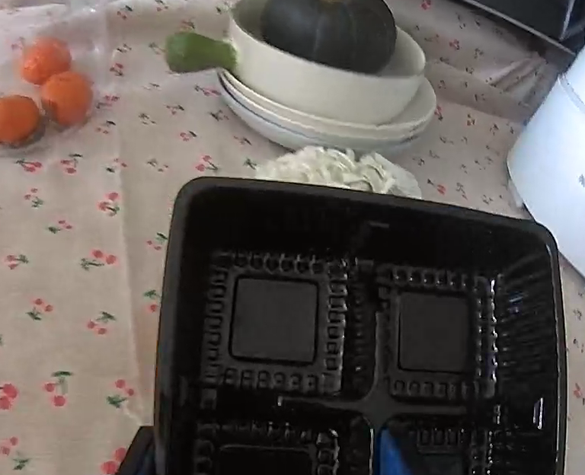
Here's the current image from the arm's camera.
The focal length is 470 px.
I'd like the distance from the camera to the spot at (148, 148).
29.8 cm.
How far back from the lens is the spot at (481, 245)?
13.9 cm.
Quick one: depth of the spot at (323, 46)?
30.1 cm.
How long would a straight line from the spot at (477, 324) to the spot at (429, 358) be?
2.3 cm.
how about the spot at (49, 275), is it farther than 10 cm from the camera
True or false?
True.
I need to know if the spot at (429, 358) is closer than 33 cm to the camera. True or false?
True.
